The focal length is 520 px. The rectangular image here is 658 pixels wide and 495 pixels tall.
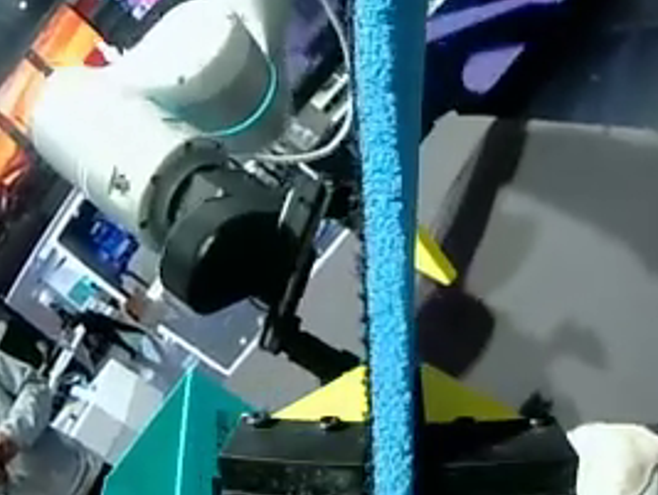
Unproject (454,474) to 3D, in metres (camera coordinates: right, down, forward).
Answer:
(0.019, 0.038, 0.078)

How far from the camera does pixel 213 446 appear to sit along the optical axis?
628 millimetres

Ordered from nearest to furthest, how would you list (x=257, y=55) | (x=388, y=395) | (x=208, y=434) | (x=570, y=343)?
(x=388, y=395) → (x=570, y=343) → (x=257, y=55) → (x=208, y=434)

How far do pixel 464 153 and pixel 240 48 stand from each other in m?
0.483

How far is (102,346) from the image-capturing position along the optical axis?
5150 millimetres

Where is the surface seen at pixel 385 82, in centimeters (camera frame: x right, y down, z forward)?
(0.7, -2.0, 6.2)

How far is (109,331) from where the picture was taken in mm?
5093

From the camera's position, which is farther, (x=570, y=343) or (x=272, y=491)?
(x=570, y=343)

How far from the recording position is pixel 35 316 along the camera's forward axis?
5.231 meters

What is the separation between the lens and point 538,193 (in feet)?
1.886

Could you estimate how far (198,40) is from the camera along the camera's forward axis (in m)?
0.433

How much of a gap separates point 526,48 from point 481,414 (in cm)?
272.3

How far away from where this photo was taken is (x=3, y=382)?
50.49 inches

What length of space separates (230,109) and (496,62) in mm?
2299

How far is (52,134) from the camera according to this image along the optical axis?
38.6cm

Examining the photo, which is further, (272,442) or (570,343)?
(570,343)

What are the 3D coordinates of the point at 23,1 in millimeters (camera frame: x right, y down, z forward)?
(-3519, -2495, 4585)

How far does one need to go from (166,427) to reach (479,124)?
28.74 inches

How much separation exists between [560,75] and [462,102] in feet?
1.743

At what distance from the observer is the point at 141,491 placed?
0.819 metres

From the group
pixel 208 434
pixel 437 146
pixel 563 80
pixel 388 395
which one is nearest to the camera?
pixel 388 395

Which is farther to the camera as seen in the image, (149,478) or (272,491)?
(149,478)

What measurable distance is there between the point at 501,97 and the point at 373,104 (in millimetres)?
2723
